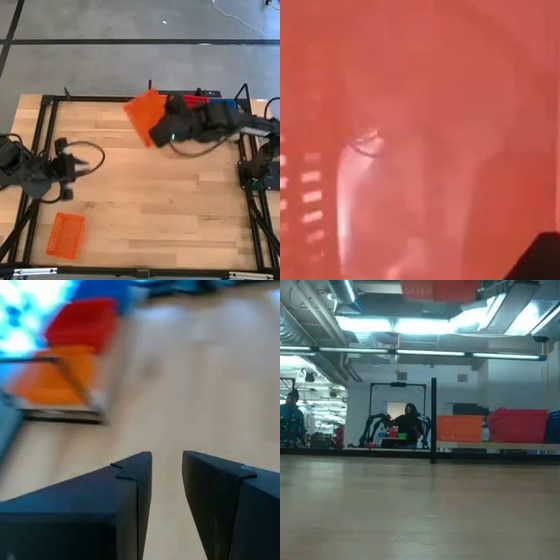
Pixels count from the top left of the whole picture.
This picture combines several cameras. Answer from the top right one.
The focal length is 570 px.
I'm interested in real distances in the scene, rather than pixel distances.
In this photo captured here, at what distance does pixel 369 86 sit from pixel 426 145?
27mm

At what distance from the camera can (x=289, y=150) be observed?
0.630ft

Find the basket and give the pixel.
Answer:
[308,108]

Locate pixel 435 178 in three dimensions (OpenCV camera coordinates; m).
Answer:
(0.005, 0.012, 0.174)

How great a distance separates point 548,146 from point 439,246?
46 mm

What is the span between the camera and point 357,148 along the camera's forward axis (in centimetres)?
18.4

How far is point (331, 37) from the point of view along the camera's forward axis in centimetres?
18.7

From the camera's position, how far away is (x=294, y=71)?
192 mm

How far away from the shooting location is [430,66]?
17.5 cm

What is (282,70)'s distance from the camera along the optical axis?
7.61 inches

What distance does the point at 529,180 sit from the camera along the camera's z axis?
0.531ft

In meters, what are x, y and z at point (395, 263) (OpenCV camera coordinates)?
(-0.007, 0.039, 0.178)

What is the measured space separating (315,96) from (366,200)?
0.038 meters

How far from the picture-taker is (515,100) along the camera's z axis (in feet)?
0.539

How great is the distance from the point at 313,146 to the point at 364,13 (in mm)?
46
